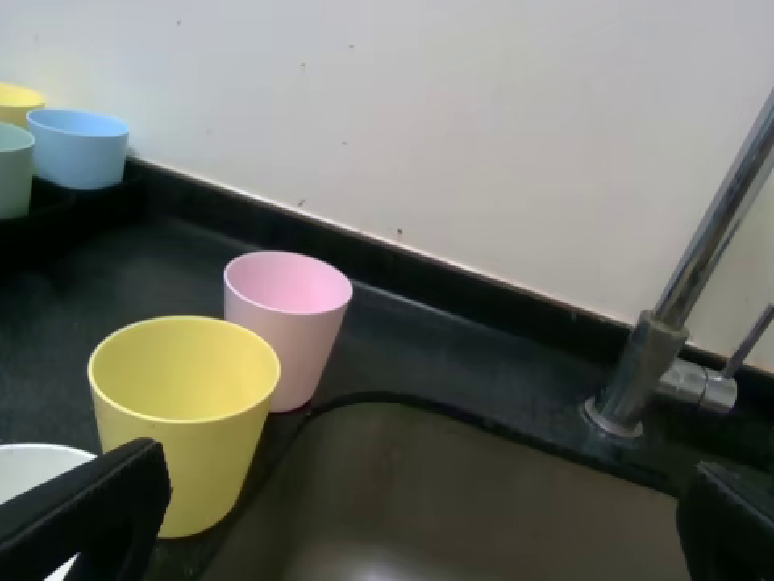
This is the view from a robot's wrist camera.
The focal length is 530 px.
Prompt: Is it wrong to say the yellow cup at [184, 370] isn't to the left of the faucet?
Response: yes

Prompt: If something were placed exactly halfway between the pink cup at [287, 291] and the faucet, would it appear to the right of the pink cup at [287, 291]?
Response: yes

